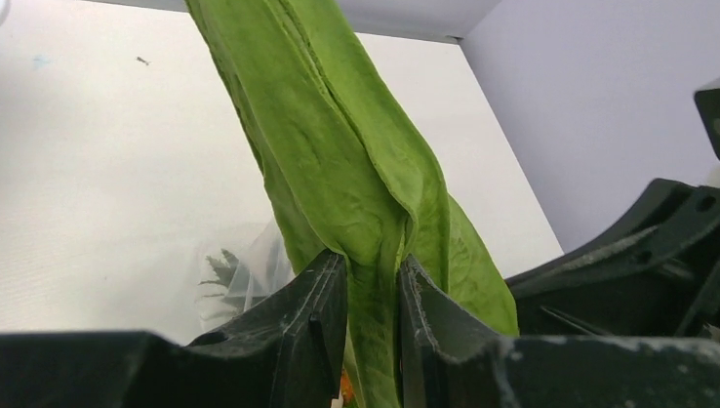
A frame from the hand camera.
Depth comparison of the point at (561, 186) and the point at (313, 102): the farther is the point at (561, 186).
Of the point at (208, 219) and the point at (345, 290), nearest the camera position is the point at (345, 290).
Between the point at (535, 124) and the point at (561, 186), the distance is 0.122 meters.
